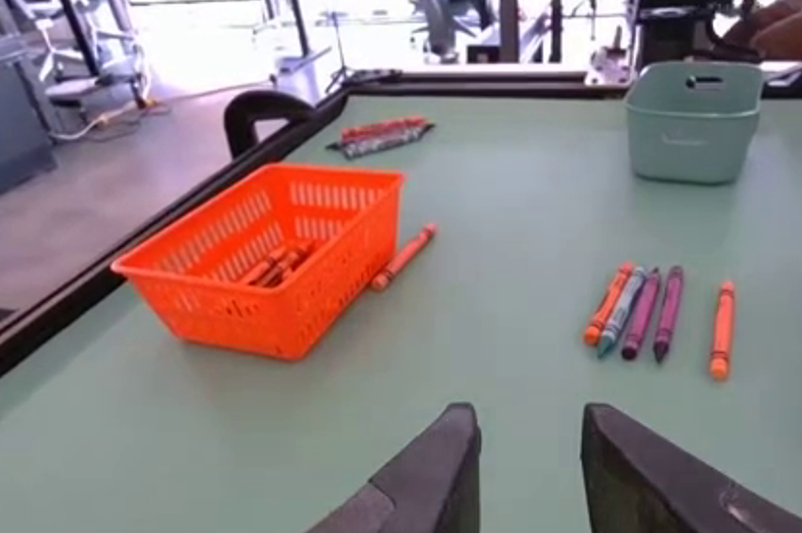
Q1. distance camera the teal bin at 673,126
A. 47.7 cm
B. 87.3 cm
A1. A. 47.7 cm

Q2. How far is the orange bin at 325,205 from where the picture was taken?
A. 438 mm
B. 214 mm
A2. A. 438 mm

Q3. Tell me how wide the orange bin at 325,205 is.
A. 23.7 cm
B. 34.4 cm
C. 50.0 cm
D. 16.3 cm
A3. D. 16.3 cm

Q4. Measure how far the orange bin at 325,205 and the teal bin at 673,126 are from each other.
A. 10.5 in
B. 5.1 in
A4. A. 10.5 in

